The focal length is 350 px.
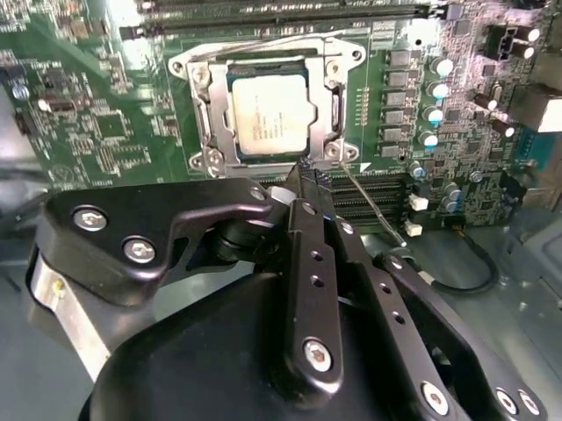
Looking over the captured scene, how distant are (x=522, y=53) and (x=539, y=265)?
0.357 ft

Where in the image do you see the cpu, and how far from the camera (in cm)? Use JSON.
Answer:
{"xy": [267, 110], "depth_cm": 18.8}

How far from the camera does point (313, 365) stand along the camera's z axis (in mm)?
59

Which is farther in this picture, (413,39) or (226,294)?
(413,39)

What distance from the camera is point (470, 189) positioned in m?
0.227

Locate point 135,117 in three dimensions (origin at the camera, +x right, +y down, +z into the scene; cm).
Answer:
(-8.1, -5.2, 19.6)

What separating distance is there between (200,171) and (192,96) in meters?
0.048

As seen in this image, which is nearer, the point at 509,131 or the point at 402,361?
the point at 402,361

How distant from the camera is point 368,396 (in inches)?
2.62

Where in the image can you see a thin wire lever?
(373,206)

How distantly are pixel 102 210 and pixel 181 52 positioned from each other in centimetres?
13.1

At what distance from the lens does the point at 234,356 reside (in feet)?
0.206

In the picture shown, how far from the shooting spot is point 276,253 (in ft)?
0.364

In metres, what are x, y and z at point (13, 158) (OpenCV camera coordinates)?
(-0.173, -0.033, 0.224)

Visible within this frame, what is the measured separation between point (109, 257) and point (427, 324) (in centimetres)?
8.6

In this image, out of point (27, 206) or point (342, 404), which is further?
point (27, 206)

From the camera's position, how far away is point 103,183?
22.0 cm

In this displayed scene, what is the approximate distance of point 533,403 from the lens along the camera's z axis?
0.261 feet

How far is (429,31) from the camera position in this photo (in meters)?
0.175
